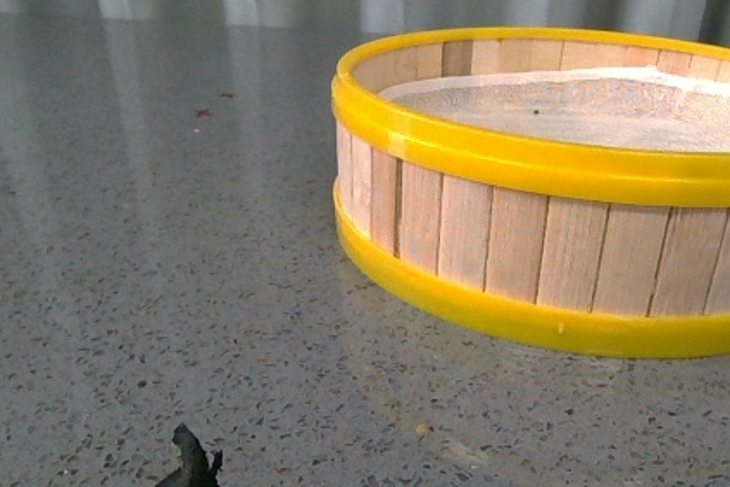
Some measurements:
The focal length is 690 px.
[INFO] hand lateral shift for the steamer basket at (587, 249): Right: 3.7 centimeters.
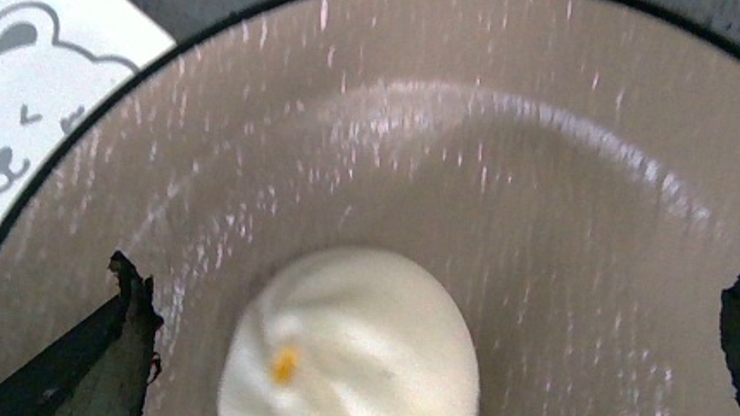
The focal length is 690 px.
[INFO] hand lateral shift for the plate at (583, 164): Right: 4.3 centimeters.
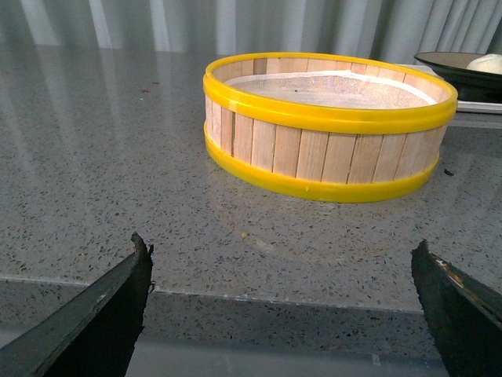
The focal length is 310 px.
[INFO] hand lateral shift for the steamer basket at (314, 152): Right: 3.4 centimeters.
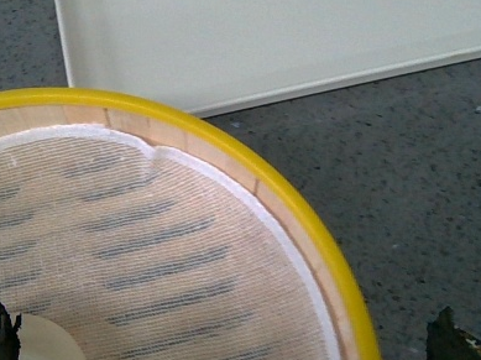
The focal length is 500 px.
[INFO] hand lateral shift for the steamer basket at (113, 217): Left: 3.4 centimeters.
